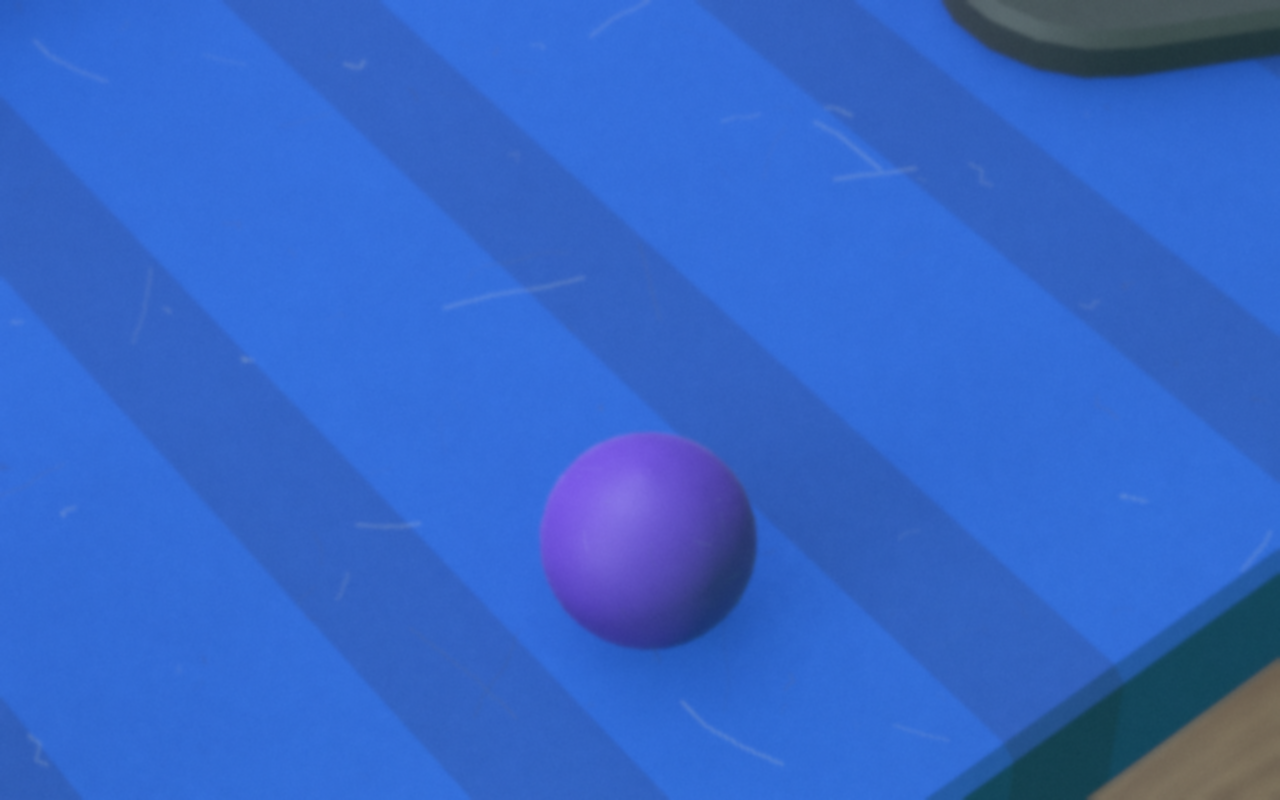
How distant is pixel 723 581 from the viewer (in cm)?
38.1

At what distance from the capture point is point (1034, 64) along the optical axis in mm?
462

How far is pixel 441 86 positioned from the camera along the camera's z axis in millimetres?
466

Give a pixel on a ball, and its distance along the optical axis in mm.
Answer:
(648,541), 376 mm

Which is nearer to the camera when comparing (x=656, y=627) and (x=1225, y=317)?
(x=656, y=627)

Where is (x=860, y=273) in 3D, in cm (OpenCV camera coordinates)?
(3.2, -1.8, 43.9)

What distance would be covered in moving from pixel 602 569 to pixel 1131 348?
0.09 meters

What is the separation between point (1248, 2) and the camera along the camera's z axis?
0.46 metres

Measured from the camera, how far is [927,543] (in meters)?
0.41

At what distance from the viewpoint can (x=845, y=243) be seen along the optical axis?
0.44m

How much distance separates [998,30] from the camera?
1.514 feet

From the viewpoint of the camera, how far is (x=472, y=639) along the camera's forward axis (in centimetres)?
39.8

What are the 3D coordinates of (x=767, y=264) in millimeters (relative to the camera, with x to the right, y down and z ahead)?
(18, -20, 440)

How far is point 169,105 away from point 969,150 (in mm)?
122

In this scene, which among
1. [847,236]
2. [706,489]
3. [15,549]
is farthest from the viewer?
[847,236]

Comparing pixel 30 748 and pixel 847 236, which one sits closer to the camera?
pixel 30 748

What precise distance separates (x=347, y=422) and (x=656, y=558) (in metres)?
0.07

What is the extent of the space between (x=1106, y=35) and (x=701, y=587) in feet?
0.41
